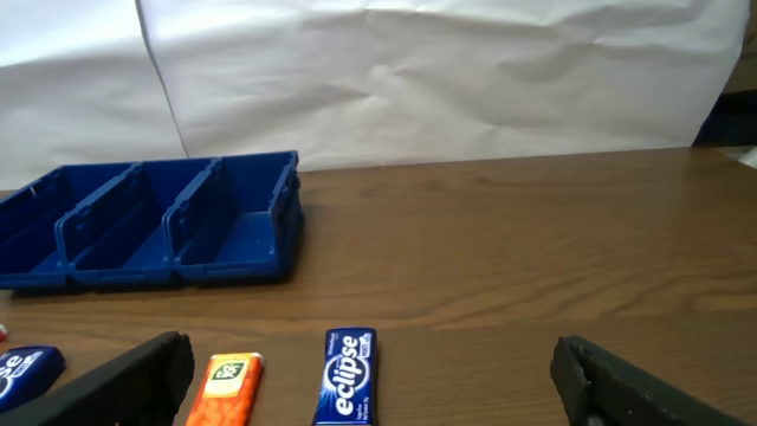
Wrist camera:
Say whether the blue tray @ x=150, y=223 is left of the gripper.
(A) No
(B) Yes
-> B
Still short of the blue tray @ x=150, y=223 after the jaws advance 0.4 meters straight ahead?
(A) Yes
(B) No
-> B
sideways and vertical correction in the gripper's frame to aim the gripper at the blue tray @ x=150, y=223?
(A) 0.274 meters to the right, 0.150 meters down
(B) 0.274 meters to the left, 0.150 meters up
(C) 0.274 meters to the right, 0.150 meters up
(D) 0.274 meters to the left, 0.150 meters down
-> D
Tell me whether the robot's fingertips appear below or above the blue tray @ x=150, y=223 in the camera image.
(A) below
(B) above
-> A
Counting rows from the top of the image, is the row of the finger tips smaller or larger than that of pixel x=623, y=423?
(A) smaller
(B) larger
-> A
